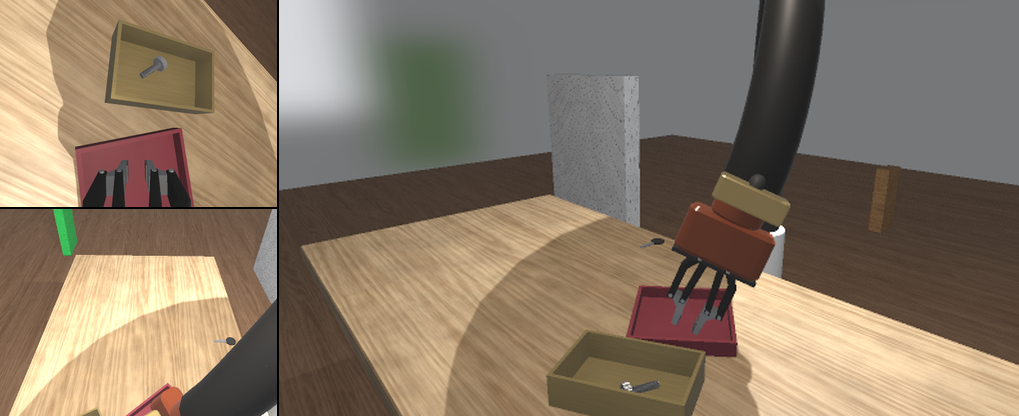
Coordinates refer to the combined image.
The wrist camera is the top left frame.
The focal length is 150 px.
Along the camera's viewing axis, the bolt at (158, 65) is 19.1 cm out.
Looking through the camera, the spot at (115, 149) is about 17.2 cm away.
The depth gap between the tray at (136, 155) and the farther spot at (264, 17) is 139.7 cm.
